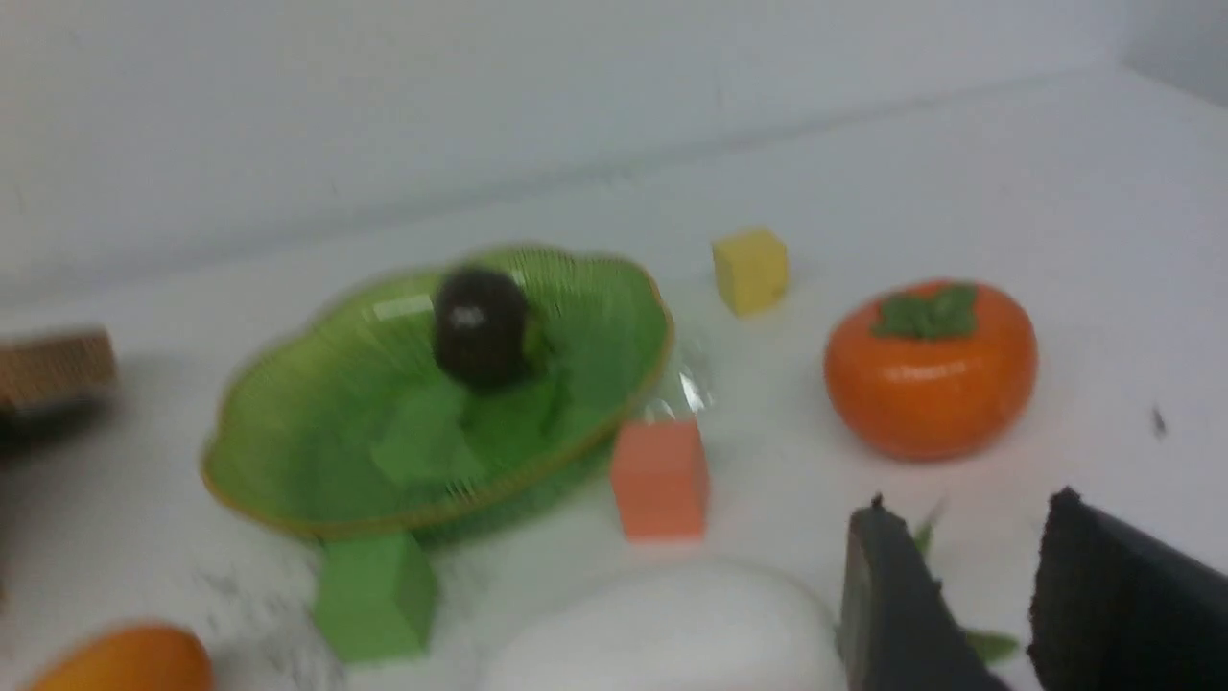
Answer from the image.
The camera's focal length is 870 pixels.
[request] Can you estimate how wide the mangosteen actually is in millimetres?
[reply] 57
[request] Planning a pinch grasp on the persimmon at (932, 348): how wide is it in millimetres?
[reply] 86
[request] which is deeper the mangosteen or the persimmon at (932, 348)
[reply] mangosteen
